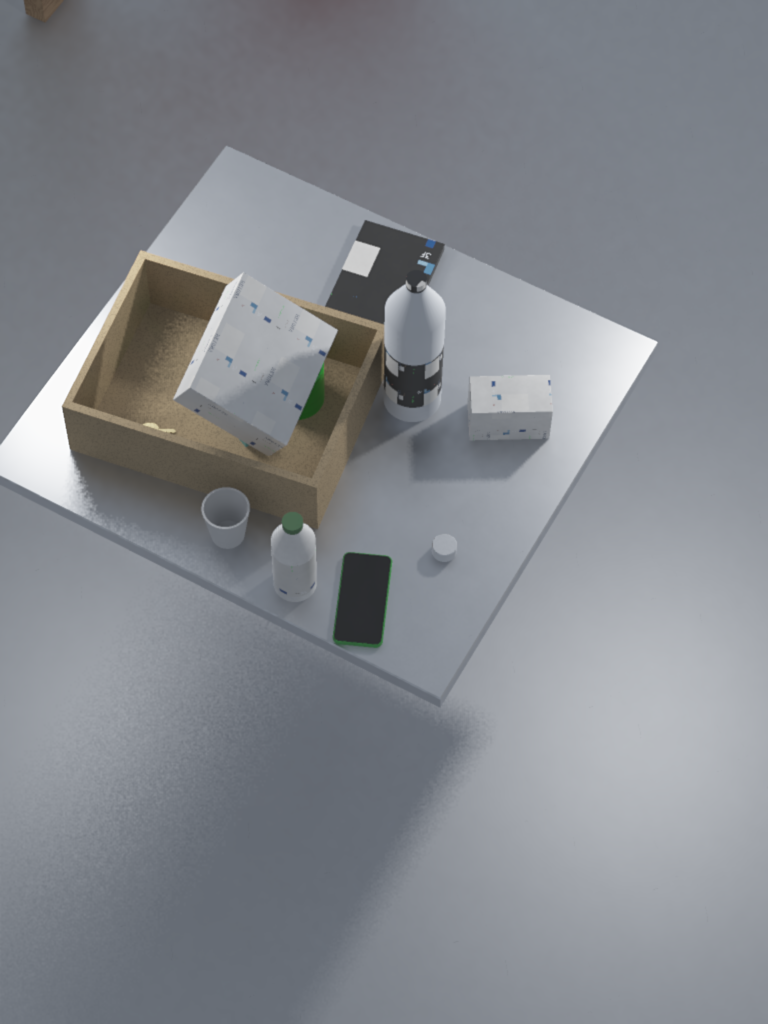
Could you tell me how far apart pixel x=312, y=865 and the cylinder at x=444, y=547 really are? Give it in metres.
~0.82 m.
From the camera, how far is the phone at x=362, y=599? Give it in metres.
~3.62 m.
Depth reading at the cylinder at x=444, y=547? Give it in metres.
~3.65 m.
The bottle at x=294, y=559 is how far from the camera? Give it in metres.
~3.52 m.
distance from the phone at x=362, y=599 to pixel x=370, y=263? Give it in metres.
~0.59 m.
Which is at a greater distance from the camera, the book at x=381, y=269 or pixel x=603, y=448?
Pixel x=603, y=448.
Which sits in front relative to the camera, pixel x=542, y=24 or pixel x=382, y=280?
Pixel x=382, y=280.
